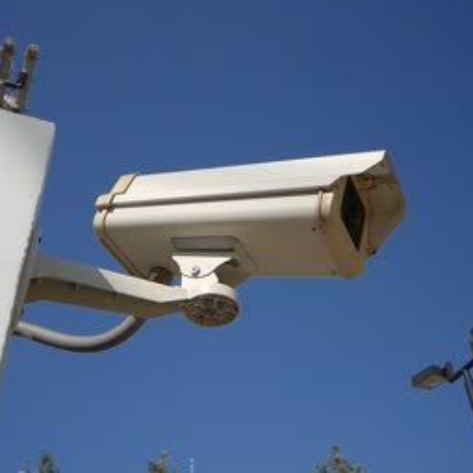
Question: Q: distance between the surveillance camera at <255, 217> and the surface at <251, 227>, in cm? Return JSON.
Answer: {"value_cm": 1.2}

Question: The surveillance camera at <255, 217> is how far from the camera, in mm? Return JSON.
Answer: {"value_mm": 1167}

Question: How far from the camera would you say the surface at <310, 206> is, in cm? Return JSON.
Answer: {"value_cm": 114.7}

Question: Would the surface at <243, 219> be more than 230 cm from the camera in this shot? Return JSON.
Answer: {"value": false}

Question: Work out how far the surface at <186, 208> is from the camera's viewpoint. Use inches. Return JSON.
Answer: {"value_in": 47.6}

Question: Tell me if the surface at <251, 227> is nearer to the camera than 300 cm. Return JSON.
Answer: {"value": true}

